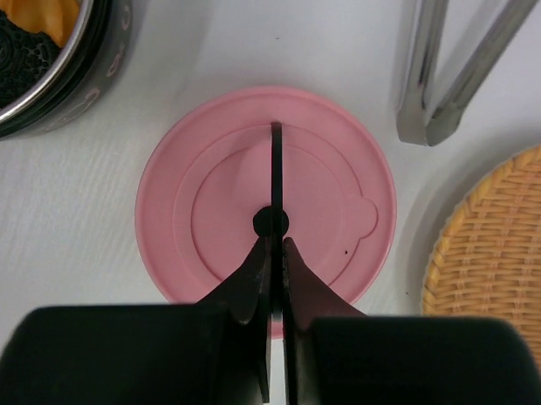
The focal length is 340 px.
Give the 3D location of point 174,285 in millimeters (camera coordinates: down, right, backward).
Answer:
(41, -47, -167)

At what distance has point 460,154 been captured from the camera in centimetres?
20.5

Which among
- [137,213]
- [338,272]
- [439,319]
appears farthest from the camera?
[338,272]

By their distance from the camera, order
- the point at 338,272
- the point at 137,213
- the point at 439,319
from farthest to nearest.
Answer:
1. the point at 338,272
2. the point at 137,213
3. the point at 439,319

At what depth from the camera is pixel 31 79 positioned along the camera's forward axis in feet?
0.45

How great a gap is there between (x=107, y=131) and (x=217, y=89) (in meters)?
0.06

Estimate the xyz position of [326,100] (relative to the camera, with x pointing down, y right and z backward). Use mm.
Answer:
(-47, 26, -156)

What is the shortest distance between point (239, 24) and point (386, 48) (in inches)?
3.15

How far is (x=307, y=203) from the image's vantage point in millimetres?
175

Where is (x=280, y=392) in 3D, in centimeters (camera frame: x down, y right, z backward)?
(12.1, 0.6, -21.5)

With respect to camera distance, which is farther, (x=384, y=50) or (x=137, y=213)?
(x=384, y=50)

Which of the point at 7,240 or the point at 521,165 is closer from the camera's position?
the point at 7,240

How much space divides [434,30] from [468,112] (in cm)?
5.3

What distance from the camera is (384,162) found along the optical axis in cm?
16.6

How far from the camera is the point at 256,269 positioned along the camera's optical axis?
10.6 cm

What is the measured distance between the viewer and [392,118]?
191 millimetres

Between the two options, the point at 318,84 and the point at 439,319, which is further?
the point at 318,84

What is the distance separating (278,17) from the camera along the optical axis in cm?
16.8

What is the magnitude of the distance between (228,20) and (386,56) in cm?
8.6

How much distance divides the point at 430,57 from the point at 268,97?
0.311 feet

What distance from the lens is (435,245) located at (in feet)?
0.63

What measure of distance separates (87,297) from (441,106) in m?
0.22

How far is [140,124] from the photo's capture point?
0.17 metres
